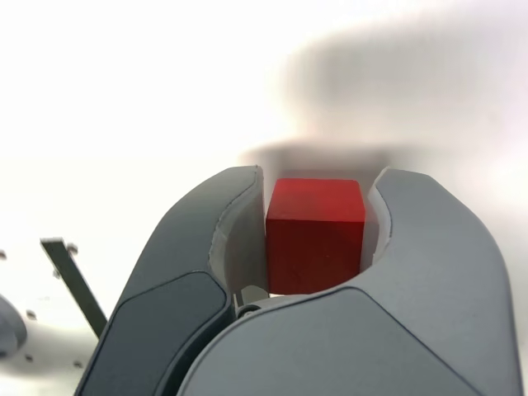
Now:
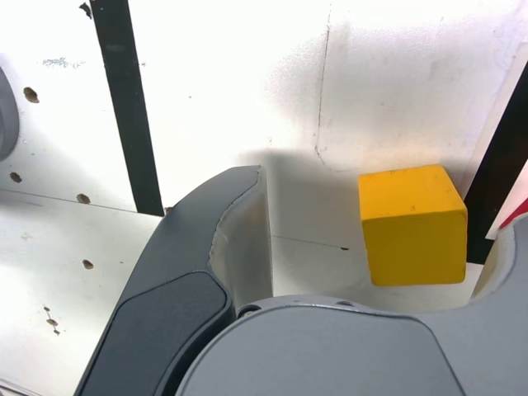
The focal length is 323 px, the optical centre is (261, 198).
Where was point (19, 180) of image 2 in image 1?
[31, 360]
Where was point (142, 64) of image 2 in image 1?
[95, 292]
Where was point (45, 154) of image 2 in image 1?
[47, 342]
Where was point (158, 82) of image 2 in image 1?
[108, 299]
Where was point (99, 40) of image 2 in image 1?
[67, 284]
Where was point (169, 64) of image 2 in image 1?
[111, 291]
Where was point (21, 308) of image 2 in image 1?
out of view
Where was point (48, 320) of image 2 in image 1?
out of view
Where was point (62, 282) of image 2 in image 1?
out of view
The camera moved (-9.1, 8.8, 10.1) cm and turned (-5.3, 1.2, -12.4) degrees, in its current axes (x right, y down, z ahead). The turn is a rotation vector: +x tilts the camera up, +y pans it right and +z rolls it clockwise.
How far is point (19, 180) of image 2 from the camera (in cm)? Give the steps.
Match in image 1: (31, 360)
Lens distortion: small
Corrected for the turn = (31, 360) rotated by (5.3, -1.2, 12.4) degrees = (3, 275)
Disparity in y = 275 - 180 = 95 px
Pixels from centre = 275 - 198 = 77 px
Depth = (focal length × move down - pixels from centre × move ahead) / disparity = (323 × 8.8 - 77 × 10.1) / 95 = (2842.4 - 777.7) / 95 = 2064.7 / 95 = 21.7 cm
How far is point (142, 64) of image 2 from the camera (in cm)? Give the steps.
Match in image 1: (95, 292)
Lens distortion: small
Corrected for the turn = (95, 292) rotated by (5.3, -1.2, 12.4) degrees = (76, 223)
Disparity in y = 223 - 64 = 159 px
Pixels from centre = 223 - 198 = 25 px
Depth = (focal length × move down - pixels from centre × move ahead) / disparity = (323 × 8.8 - 25 × 10.1) / 159 = (2842.4 - 252.5) / 159 = 2589.9 / 159 = 16.3 cm
